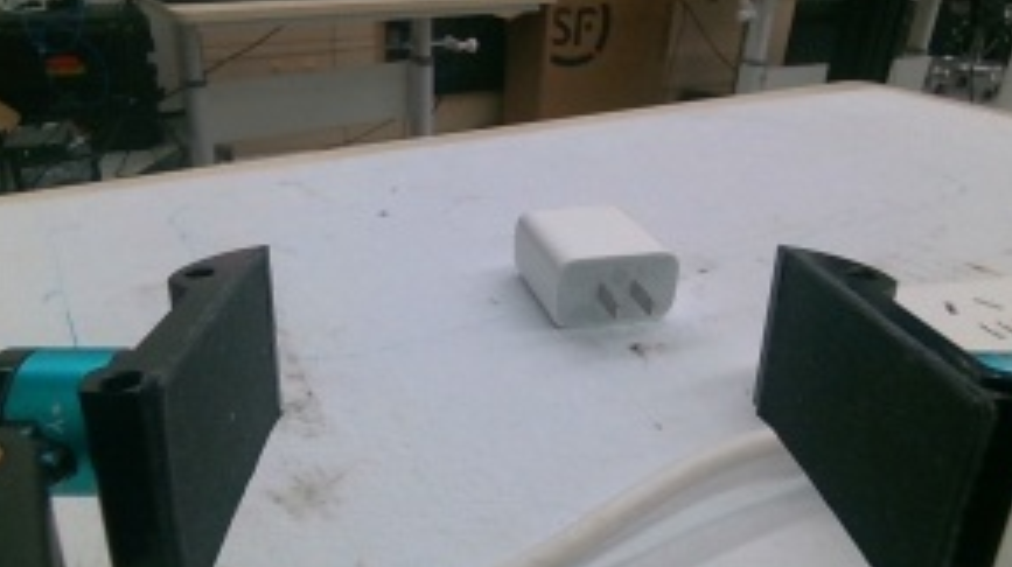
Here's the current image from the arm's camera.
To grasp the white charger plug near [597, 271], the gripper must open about 0.058 m.
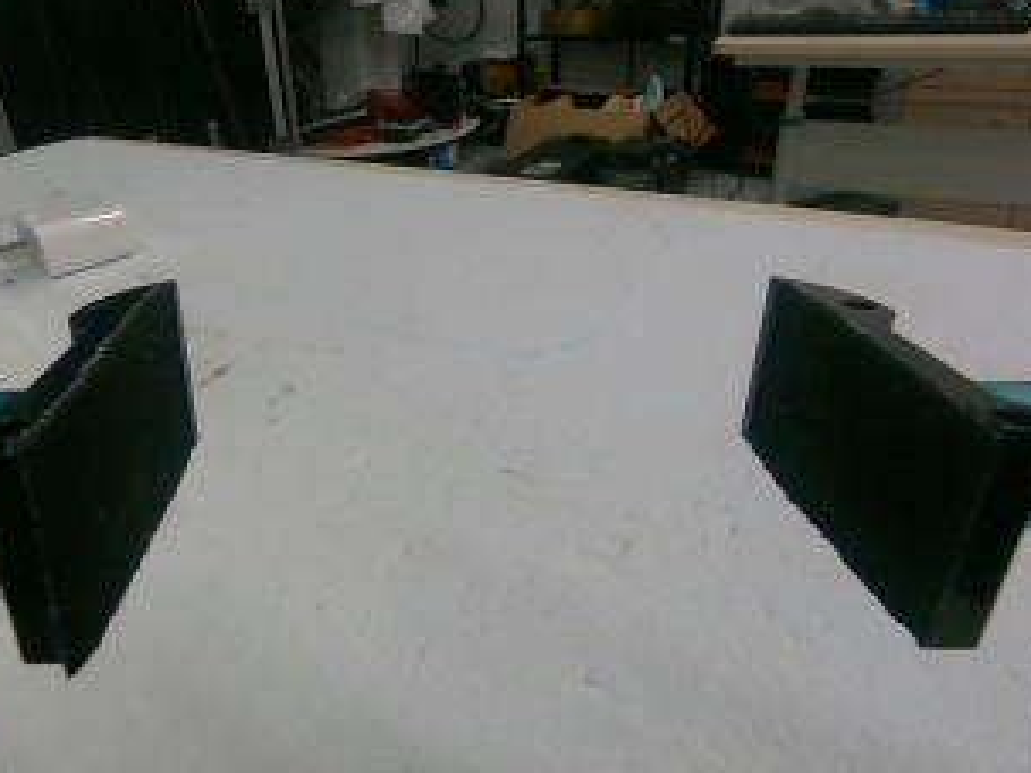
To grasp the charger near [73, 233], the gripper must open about 0.039 m.
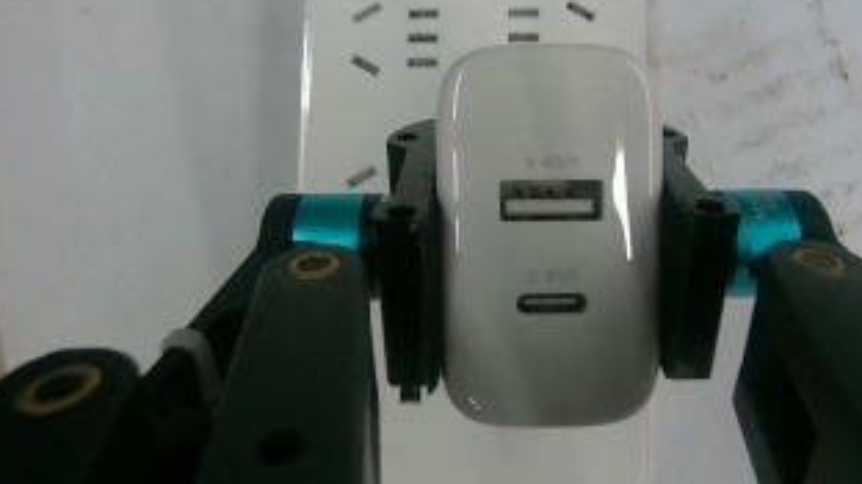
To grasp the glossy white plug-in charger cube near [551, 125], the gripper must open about 0.033 m.
